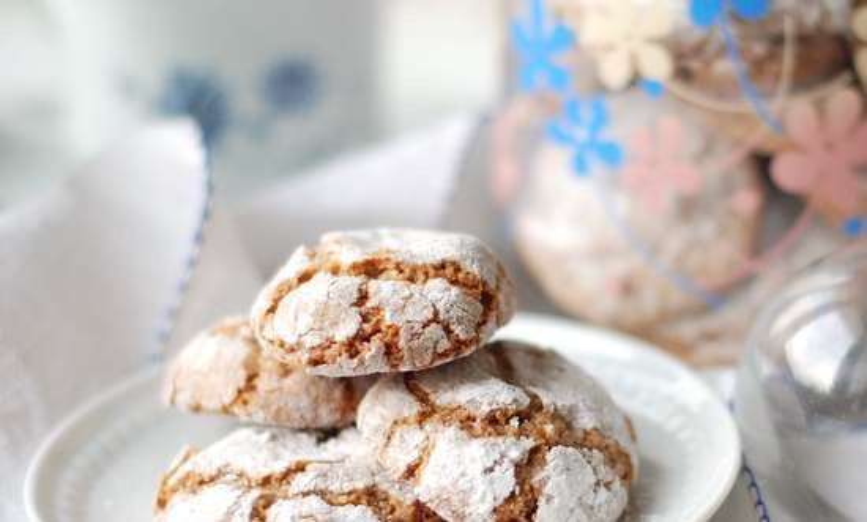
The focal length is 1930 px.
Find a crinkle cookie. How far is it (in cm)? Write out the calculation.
Location: (383, 302)
Edge pixels: (251, 317), (509, 286)
Apparent size = √((509 − 251)² + (317 − 286)²) = 260 px
Actual size ≈ 4.8 cm
Distance = focal length × actual size ÷ apparent size = 1930 × 4.8 ÷ 260 = 35.6 cm
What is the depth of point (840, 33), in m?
0.420
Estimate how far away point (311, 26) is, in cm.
51.7
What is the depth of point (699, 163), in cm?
44.1
